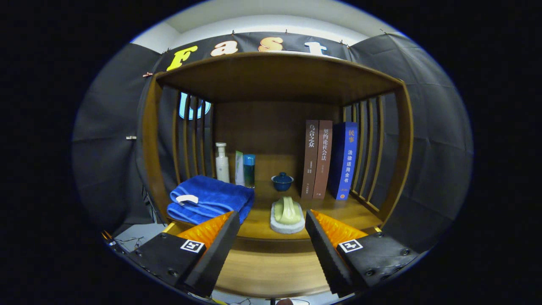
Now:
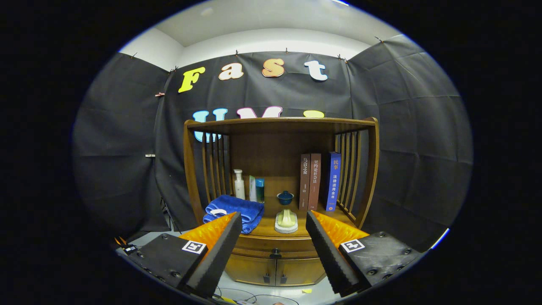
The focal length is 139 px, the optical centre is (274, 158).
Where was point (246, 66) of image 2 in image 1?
[242, 43]
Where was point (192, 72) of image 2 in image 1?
[184, 51]
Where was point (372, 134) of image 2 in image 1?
[400, 97]
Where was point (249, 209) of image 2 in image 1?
[232, 196]
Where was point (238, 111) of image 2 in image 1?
hidden
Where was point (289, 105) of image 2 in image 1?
hidden
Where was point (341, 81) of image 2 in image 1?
hidden
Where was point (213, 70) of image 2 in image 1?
[206, 48]
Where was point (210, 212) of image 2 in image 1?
[176, 198]
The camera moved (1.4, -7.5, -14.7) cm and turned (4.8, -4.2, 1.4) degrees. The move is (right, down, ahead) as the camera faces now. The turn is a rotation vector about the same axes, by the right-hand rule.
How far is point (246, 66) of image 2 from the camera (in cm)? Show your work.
In image 1: (242, 43)
Lens distortion: too large to triangulate
Estimated depth ≈ 98.3 cm
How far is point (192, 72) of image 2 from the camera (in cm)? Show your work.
In image 1: (184, 51)
Lens distortion: too large to triangulate
Estimated depth ≈ 96.6 cm
